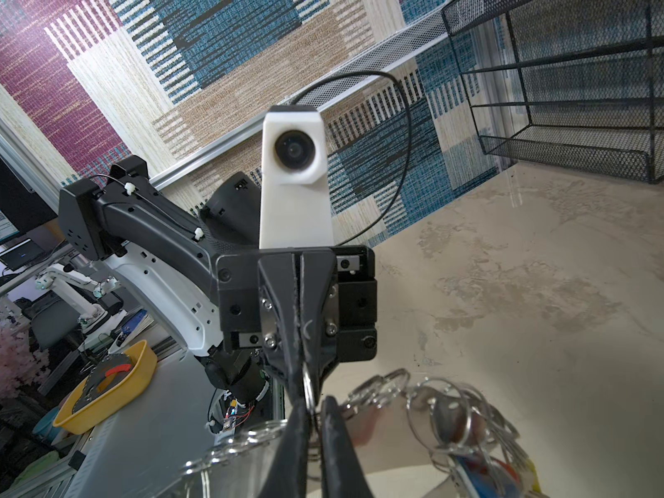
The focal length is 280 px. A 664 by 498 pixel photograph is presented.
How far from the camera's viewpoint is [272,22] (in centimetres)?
58.0

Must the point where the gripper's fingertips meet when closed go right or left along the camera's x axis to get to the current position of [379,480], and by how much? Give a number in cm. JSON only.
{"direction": "right", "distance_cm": 6.1}

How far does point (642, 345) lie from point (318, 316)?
1.336ft

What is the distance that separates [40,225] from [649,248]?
1165 mm

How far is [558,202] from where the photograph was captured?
56.1cm

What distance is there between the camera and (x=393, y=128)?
2.341 ft

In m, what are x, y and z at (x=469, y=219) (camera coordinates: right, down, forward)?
(0.306, -0.063, 0.651)

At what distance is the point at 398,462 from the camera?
0.104 metres

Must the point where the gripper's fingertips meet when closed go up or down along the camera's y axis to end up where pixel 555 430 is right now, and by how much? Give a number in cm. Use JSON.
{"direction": "down", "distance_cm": 12.5}

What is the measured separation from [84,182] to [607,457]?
58.4 cm

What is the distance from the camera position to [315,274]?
0.479ft

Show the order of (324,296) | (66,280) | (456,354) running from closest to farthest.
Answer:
(324,296), (456,354), (66,280)

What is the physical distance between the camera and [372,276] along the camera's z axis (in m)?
0.189

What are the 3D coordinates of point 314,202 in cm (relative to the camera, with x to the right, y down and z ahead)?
(-1.2, -2.7, 17.5)

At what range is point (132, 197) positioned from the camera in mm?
308

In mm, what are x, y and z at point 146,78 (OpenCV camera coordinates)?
(-396, -341, 570)

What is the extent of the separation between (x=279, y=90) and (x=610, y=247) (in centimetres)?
65.5

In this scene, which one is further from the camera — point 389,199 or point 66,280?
point 66,280

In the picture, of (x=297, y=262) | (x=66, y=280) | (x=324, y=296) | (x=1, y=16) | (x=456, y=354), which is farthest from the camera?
(x=66, y=280)

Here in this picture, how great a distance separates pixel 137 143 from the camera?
61.0 centimetres

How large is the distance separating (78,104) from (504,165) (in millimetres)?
1035

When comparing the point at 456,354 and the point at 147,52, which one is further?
the point at 147,52

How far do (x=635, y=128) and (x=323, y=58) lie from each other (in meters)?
0.575

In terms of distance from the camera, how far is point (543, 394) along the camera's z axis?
33.3 centimetres

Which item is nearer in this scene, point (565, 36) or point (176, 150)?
point (565, 36)

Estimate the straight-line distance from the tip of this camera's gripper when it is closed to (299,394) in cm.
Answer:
0.7

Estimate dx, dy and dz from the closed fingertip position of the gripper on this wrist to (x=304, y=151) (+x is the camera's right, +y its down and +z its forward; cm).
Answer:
(-0.9, -9.8, 5.4)
